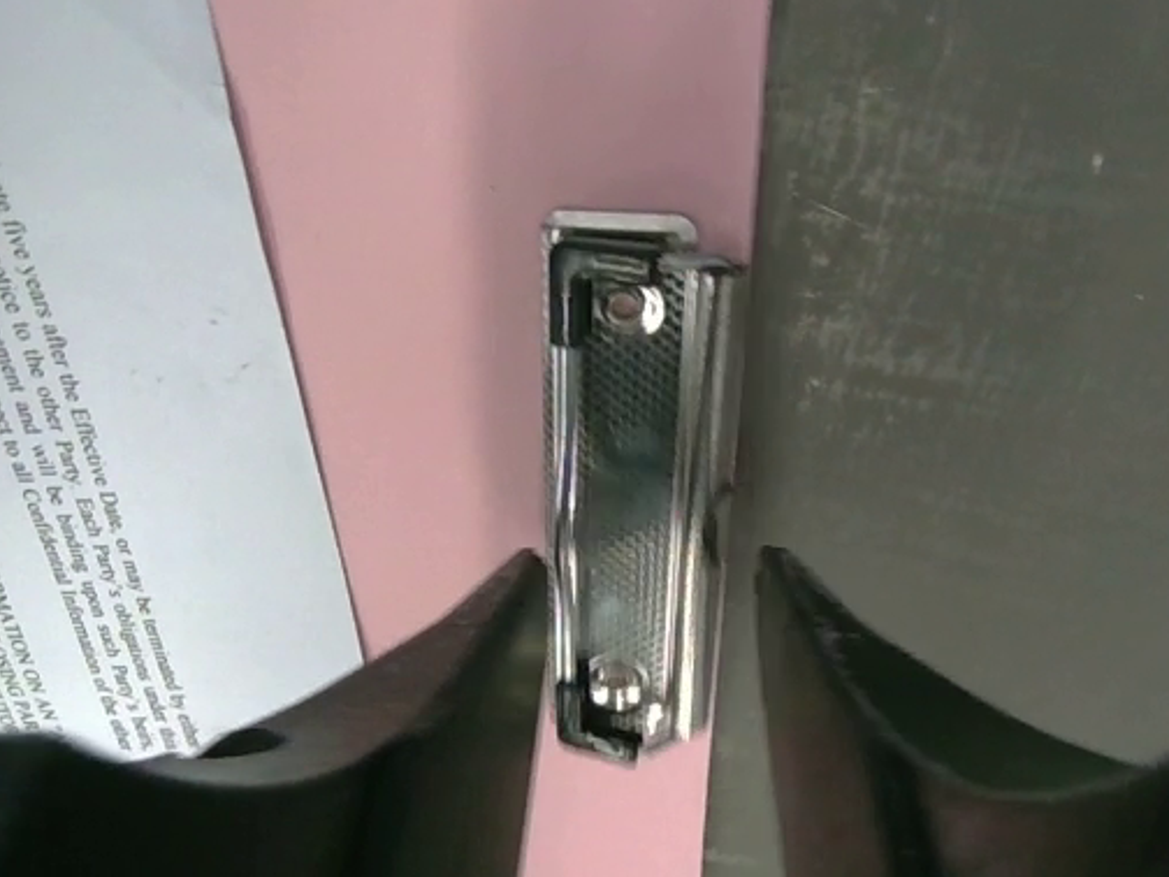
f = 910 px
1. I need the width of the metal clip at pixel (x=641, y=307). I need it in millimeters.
In reality, the metal clip at pixel (x=641, y=307) is 30mm wide.
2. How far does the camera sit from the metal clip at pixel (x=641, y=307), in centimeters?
Relative to the camera, the metal clip at pixel (x=641, y=307) sits at a depth of 13.7cm.
